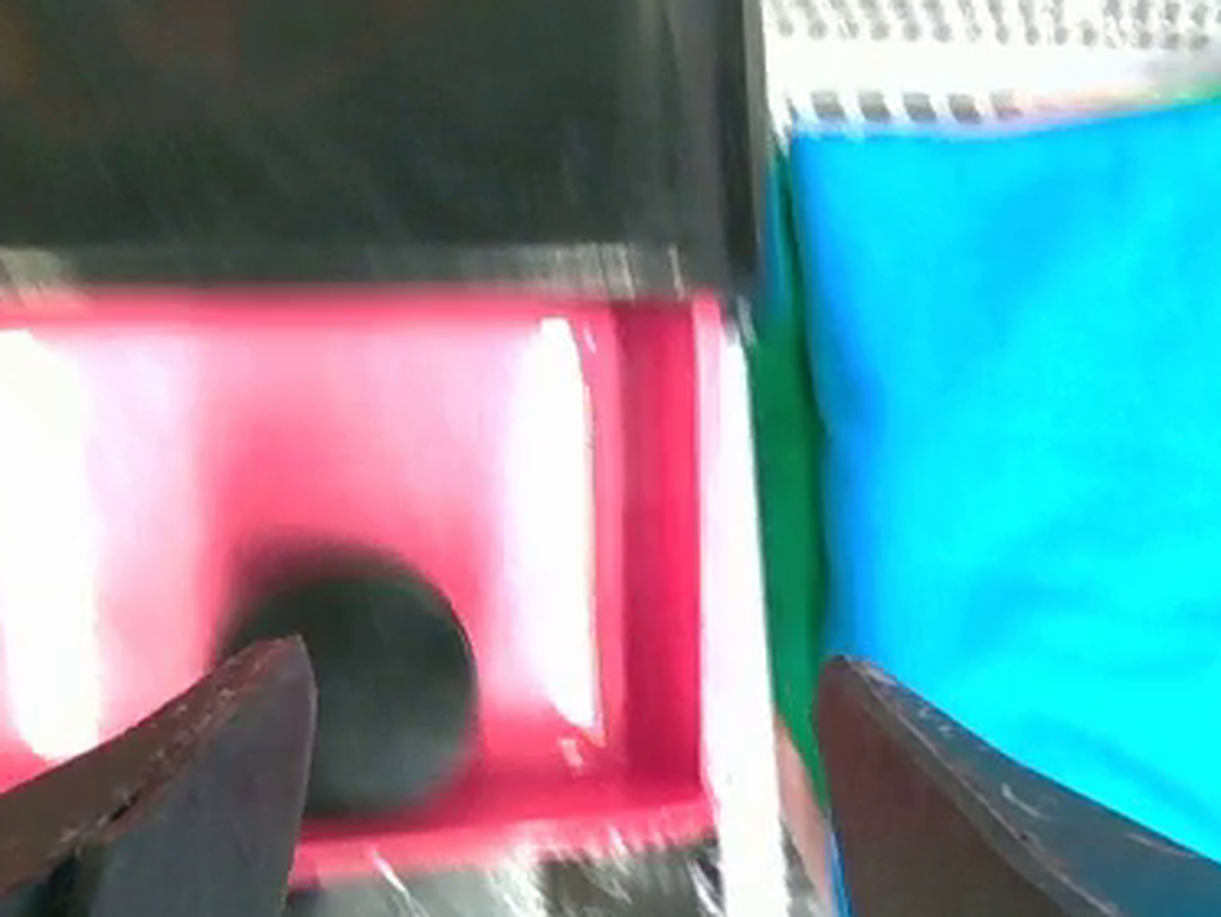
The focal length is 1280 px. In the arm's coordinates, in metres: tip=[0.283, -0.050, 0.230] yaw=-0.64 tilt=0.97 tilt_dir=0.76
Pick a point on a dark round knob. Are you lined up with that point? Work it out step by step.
Dark round knob: at (397, 689)
Where the gripper would land if lowered vertically: (478, 650)
Error right in the image ≈ -0.014 m
Error up in the image ≈ -0.006 m
Image right, in the arm's axes = (cos(yaw), sin(yaw)) = (cos(-0.64), sin(-0.64)) = (0.802, -0.597)
Image up, in the arm's axes = (-sin(yaw), cos(yaw)) = (0.597, 0.802)
Move = error right · image right + error up · image up = -0.014 · (0.802, -0.597) + (-0.006) · (0.597, 0.802) = (-0.015, 0.004) m
Target = tip + move = (0.283, -0.050) + (-0.015, 0.004) = (0.268, -0.046) m
Distance to move = √((-0.015)² + 0.004²) = 0.016 m
Lined up (within 0.02 m)? 0.016 < 0.02, so yes
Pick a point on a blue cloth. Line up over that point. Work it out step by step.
Blue cloth: at (1183, 378)
Where the gripper would land if lowered vertically: (478, 650)
Error right in the image ≈ 0.185 m
Error up in the image ≈ 0.066 m
Image right, in the arm's axes = (cos(yaw), sin(yaw)) = (cos(-0.64), sin(-0.64)) = (0.802, -0.597)
Image up, in the arm's axes = (-sin(yaw), cos(yaw)) = (0.597, 0.802)
Move = error right · image right + error up · image up = 0.185 · (0.802, -0.597) + 0.066 · (0.597, 0.802) = (0.188, -0.058) m
Target = tip + move = (0.283, -0.050) + (0.188, -0.058) = (0.471, -0.108) m
Distance to move = √(0.188² + (-0.058)²) = 0.197 m
Lined up already (within 0.02 m)? 0.197 ≥ 0.02, so no
